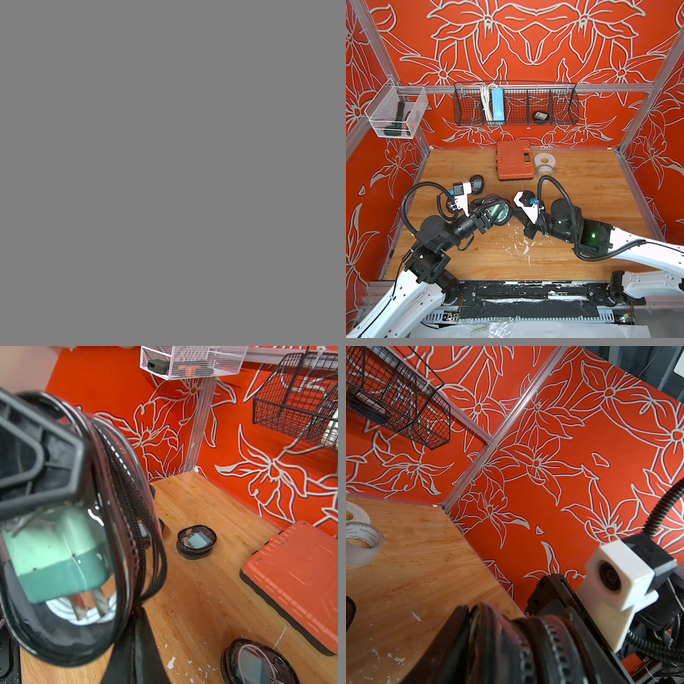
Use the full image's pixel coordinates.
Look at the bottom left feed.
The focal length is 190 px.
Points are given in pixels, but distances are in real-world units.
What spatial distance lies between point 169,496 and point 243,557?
29.7cm

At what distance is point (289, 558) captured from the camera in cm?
49.0

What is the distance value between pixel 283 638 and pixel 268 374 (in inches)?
24.12

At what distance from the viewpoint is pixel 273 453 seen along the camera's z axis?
24.99 inches

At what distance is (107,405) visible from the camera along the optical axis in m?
0.532

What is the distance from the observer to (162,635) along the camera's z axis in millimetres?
367

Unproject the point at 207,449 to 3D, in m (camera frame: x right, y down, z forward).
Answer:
(0.150, -0.254, 0.817)

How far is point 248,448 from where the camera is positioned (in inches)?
27.07

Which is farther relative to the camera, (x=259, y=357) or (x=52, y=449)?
(x=259, y=357)

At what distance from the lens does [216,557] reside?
530 millimetres

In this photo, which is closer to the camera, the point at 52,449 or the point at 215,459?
the point at 52,449

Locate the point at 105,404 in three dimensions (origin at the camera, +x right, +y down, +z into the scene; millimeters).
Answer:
(-188, -304, 528)

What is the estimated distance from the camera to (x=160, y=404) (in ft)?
2.119

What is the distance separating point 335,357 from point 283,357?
0.107m

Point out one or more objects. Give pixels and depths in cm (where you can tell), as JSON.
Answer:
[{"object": "orange plastic case", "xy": [308, 580], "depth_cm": 45.6}, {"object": "coiled white cable", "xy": [61, 611]}, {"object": "teal cube wall plug", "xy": [58, 556], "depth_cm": 6.7}, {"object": "oval black-rimmed clear-faced pouch", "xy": [51, 650]}]

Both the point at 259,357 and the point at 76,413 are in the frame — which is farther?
the point at 259,357

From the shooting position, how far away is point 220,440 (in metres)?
0.764

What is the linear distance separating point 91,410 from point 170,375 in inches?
9.25
